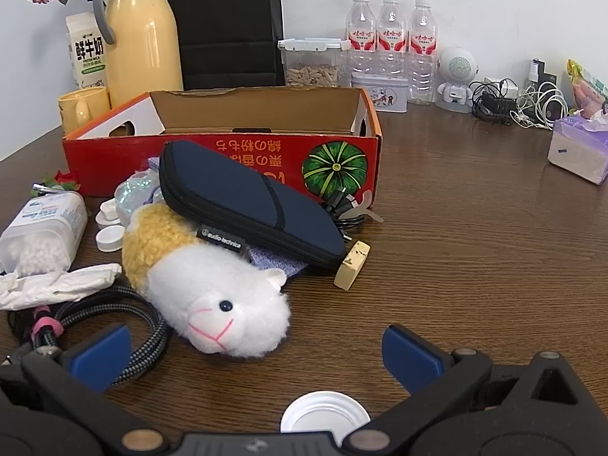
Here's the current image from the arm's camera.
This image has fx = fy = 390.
Once the picture is given a quarter turn to the left, is the navy pouch positioned lower or higher than the white bottle cap located at column 322, row 410?
A: higher
B: lower
B: lower
Would pulling the plush alpaca toward the white bottle cap located at column 322, row 410 mean dragging it to the left in the image?
A: no
B: yes
A: no
If this photo were printed as a transparency, would the navy pouch appear on the right or left when viewed face-up?
A: left
B: right
A: left
